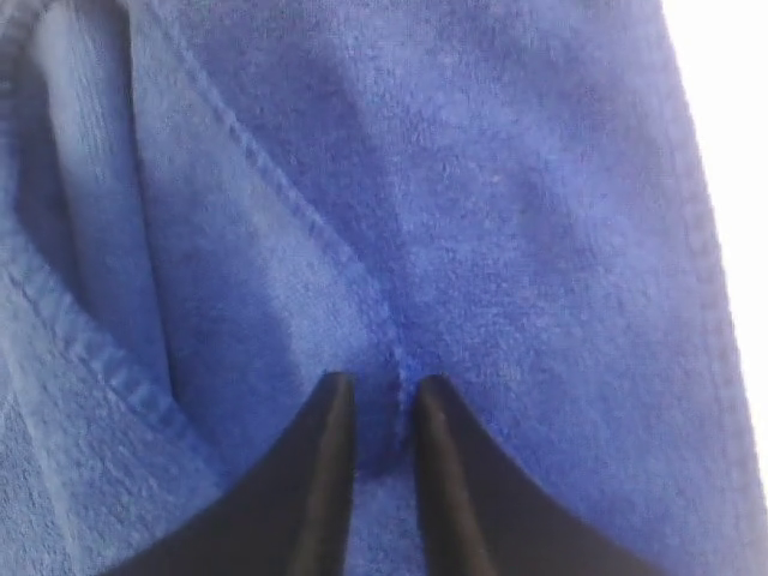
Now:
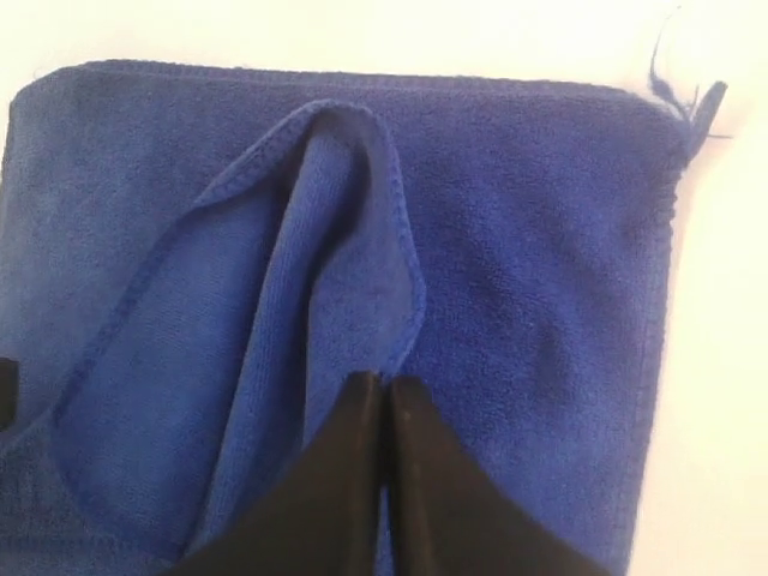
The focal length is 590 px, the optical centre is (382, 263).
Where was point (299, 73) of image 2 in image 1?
out of view
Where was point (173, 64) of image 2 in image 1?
out of view
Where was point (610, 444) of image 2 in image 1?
[671, 300]
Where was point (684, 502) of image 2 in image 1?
out of view
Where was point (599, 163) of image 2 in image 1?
out of view
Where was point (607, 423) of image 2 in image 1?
[656, 270]
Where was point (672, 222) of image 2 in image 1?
out of view
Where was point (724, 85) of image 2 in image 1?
out of view
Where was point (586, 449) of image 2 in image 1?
[639, 320]
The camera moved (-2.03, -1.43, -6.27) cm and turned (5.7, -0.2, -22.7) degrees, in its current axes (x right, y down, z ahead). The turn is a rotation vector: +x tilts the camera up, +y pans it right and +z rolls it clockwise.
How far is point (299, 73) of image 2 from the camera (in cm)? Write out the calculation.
Same point in image 1: out of view, so can't triangulate
Depth by eye ≈ 23.9 cm
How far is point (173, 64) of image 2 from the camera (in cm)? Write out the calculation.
Same point in image 1: out of view, so can't triangulate
Depth by eye ≈ 26.5 cm
